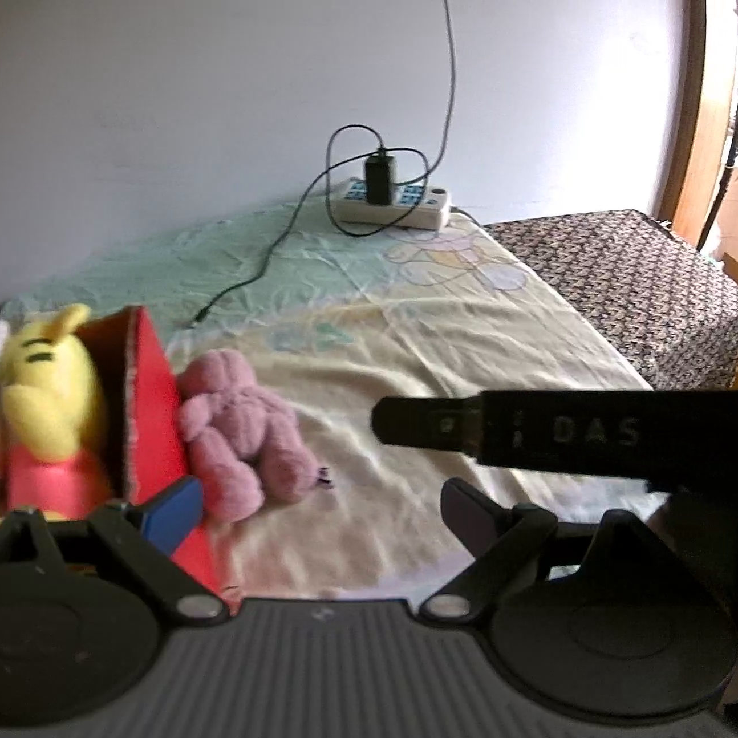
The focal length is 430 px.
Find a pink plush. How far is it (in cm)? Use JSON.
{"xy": [244, 433], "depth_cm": 30.2}
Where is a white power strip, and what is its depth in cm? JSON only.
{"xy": [396, 207], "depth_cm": 55.6}
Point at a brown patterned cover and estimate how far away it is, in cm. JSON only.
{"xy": [625, 274], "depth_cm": 69.2}
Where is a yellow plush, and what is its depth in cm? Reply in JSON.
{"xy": [47, 399], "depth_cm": 18.2}
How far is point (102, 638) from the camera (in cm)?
4.7
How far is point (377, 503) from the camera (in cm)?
29.6
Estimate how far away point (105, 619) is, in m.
0.051
